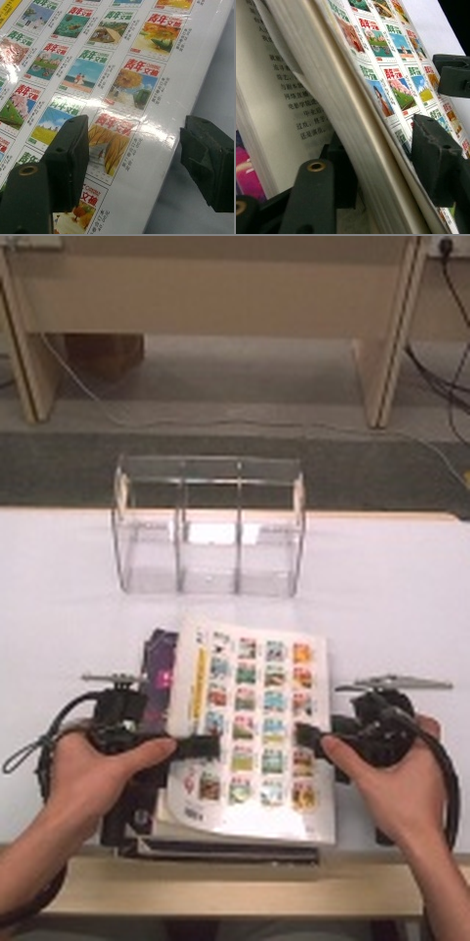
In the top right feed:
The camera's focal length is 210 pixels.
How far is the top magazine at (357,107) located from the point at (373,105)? Going straight from the top magazine at (357,107) to the point at (373,105) covers 0.7 centimetres.
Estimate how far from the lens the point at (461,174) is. The distance between the lens and the point at (461,174) is 6.7 centimetres.
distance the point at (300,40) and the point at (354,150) The direct distance between the point at (300,40) and the point at (354,150) works out to 4.5 centimetres.
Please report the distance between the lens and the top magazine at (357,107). The distance from the camera to the top magazine at (357,107) is 7.4 centimetres.
